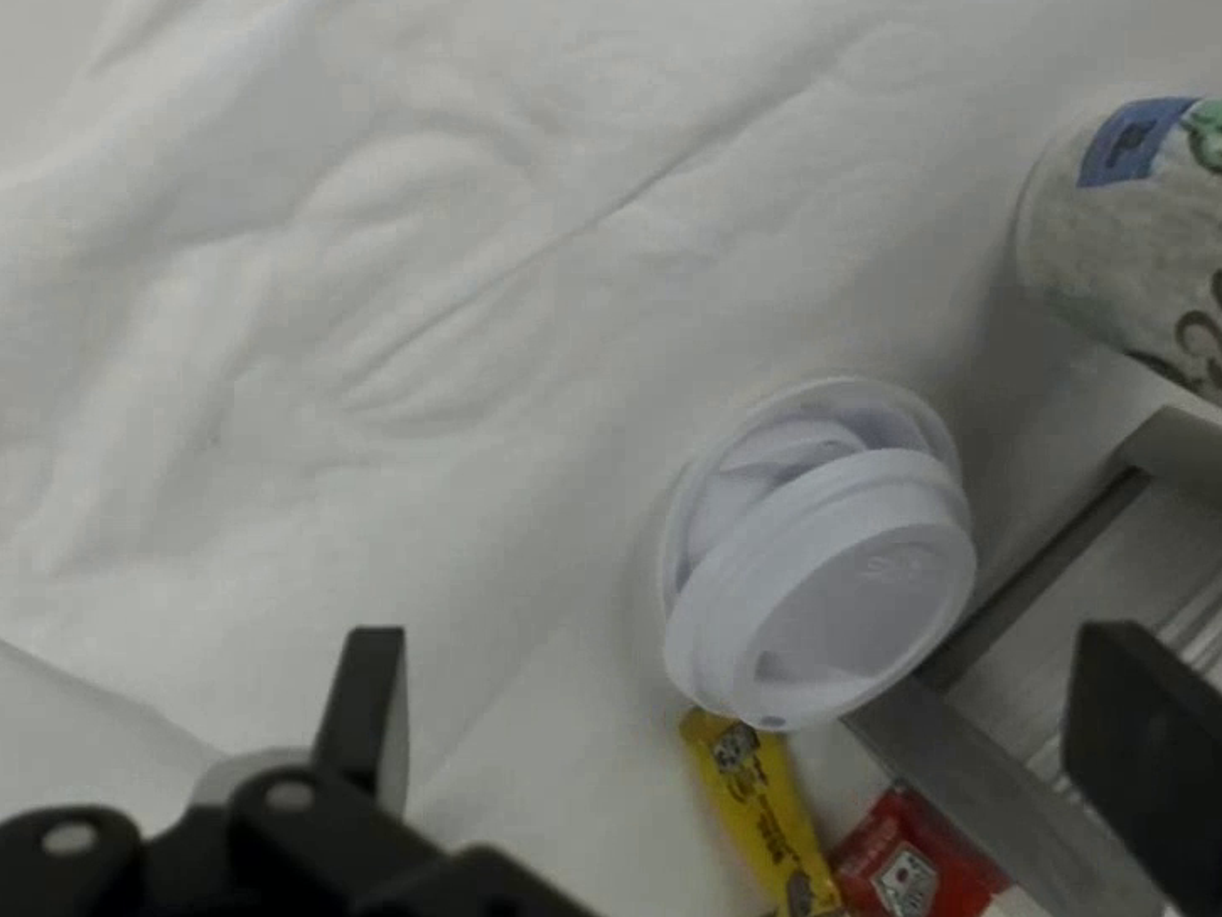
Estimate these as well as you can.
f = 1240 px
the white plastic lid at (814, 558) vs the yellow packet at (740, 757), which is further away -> The yellow packet, it's more distant.
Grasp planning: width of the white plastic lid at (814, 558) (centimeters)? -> roughly 7.7cm
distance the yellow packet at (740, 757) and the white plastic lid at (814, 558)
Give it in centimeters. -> They're about 9.3cm apart.
